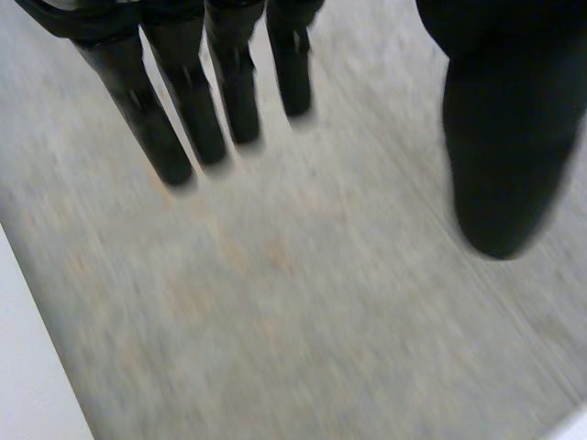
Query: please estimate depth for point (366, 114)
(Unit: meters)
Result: 0.605m
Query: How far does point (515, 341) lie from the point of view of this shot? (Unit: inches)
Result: 20.3in
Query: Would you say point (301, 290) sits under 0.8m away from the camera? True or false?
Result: true
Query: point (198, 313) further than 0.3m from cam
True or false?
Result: true
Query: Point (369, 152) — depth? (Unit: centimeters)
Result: 58.5cm
